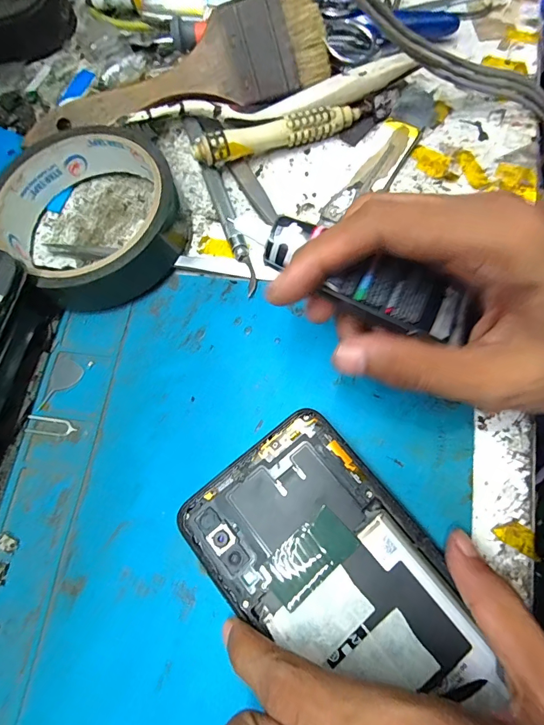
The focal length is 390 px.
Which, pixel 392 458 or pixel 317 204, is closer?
pixel 392 458

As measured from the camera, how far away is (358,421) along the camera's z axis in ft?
0.551

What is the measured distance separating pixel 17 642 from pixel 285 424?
0.136 metres

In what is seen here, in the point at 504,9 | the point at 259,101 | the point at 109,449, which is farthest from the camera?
the point at 504,9

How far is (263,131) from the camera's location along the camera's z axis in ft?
0.704

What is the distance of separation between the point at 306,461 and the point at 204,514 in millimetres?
47

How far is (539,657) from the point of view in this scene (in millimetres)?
104

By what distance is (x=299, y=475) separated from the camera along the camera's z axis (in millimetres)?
155

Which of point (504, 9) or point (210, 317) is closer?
point (210, 317)

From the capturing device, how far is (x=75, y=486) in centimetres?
17.3

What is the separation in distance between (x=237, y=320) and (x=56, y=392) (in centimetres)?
9.0

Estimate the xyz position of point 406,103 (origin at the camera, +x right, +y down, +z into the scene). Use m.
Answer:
(0.076, -0.143, 0.221)

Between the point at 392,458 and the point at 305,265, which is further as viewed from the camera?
the point at 392,458

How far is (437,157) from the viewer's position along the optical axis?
213 mm

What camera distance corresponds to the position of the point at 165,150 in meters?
0.236

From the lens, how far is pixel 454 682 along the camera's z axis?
0.124 meters

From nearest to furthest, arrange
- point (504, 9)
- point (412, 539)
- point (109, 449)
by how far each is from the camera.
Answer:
point (412, 539) < point (109, 449) < point (504, 9)

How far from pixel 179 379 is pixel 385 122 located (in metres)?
0.178

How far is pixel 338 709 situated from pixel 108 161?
0.255m

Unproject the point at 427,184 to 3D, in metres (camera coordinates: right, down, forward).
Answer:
(0.084, -0.094, 0.208)

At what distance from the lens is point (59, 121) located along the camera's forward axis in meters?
0.231

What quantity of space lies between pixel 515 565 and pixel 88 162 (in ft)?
0.918

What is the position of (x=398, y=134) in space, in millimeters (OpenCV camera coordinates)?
(69, -121, 213)
